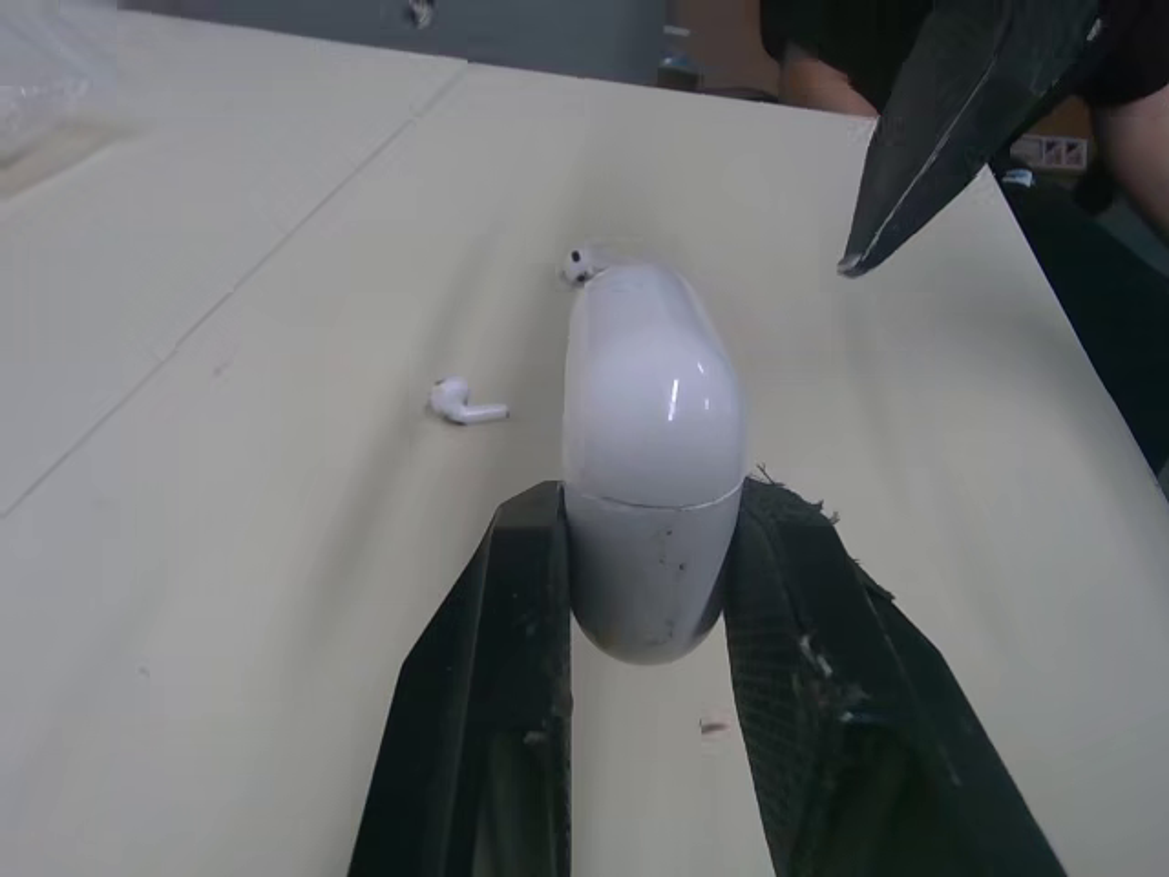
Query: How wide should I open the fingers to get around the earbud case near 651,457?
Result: Around 0.020 m, I'd say.
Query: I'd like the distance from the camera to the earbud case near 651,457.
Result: Looks like 0.072 m.
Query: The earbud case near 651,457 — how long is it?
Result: About 0.049 m.
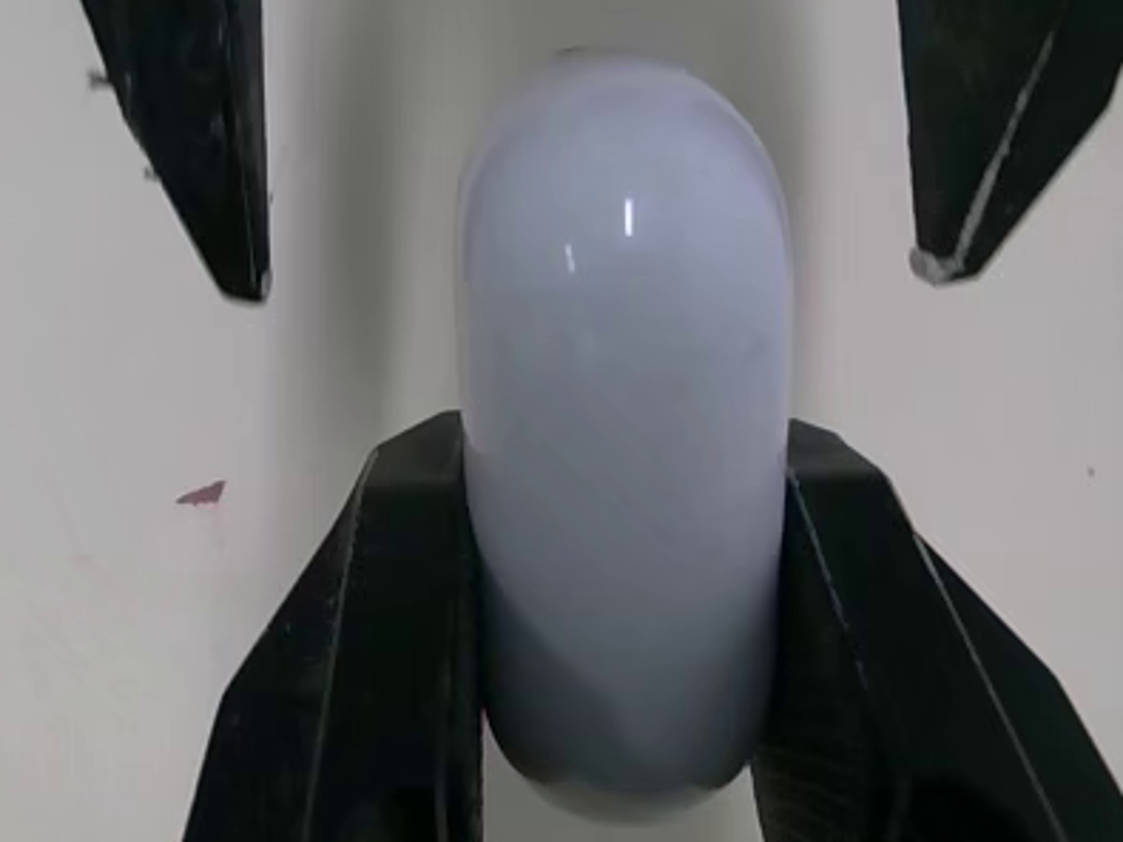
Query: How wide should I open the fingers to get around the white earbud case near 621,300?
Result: Around 0.020 m, I'd say.
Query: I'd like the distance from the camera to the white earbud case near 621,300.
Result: Looks like 0.065 m.
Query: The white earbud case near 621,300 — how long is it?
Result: About 0.050 m.
